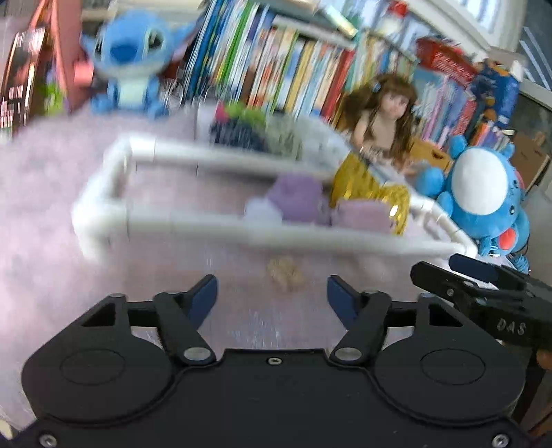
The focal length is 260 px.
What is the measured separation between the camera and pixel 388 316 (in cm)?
8.1

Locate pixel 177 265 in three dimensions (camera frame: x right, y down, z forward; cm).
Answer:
(-7.2, 3.6, 18.0)

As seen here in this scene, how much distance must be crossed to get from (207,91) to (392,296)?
49.0cm

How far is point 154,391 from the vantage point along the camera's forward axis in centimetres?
4.3

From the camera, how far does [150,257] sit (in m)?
0.175

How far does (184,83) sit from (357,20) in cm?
43.7

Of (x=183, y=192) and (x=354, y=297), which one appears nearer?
(x=354, y=297)

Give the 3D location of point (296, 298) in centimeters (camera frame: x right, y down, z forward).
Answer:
(1.7, 6.3, 19.2)

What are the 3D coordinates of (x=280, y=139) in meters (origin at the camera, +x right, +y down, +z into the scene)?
(0.008, -0.107, 0.341)

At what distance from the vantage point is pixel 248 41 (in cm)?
46.2

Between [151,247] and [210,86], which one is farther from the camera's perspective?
[210,86]

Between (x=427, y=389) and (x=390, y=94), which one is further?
(x=390, y=94)

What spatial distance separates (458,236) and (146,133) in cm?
47.2

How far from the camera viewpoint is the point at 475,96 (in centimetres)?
61.1

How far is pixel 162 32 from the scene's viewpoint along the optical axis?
29.8 centimetres

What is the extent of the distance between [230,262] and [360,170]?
0.178 metres

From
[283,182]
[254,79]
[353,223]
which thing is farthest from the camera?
[254,79]

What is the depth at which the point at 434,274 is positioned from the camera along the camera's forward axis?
6.04 inches

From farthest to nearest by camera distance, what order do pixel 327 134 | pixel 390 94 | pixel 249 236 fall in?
pixel 390 94 → pixel 327 134 → pixel 249 236

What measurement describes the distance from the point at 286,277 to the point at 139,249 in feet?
0.391

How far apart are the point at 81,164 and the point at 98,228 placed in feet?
0.488

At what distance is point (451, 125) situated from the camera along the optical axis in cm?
66.7

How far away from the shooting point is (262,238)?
0.177 meters
